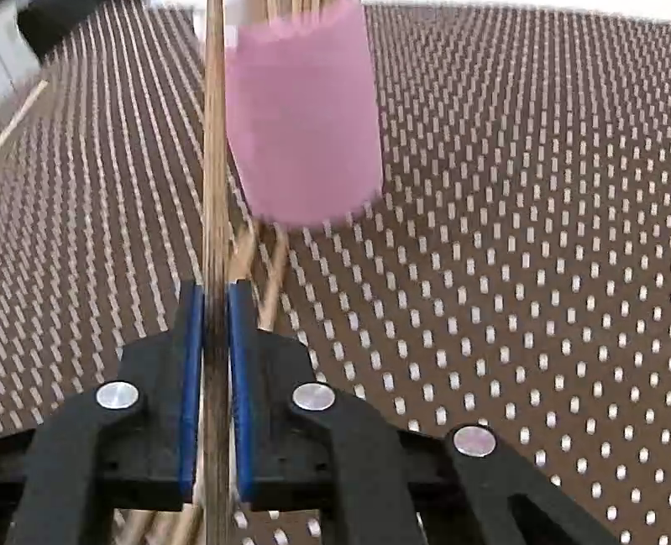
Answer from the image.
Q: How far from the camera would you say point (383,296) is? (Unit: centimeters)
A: approximately 23.5 centimeters
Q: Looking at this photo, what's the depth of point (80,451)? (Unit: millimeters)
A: approximately 66 millimeters
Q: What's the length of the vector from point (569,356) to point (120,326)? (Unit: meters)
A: approximately 0.208 meters
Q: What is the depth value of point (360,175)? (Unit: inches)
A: approximately 10.1 inches
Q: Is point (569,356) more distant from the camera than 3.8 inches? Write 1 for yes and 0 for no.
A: 1
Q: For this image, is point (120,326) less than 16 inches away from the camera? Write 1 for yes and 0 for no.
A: 1
